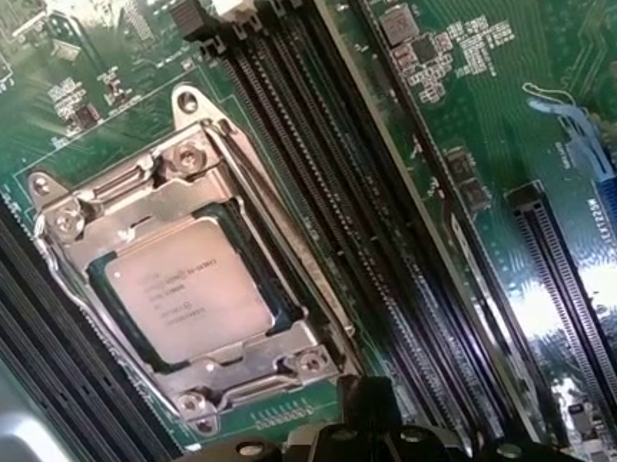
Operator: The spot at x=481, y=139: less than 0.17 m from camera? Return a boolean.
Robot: True
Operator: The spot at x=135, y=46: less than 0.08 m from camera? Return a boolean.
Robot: False
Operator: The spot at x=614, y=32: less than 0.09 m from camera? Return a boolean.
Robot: False
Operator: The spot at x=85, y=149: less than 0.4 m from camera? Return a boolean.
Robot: True
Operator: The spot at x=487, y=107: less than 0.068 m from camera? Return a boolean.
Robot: False
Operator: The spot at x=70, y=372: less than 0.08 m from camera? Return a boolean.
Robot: False
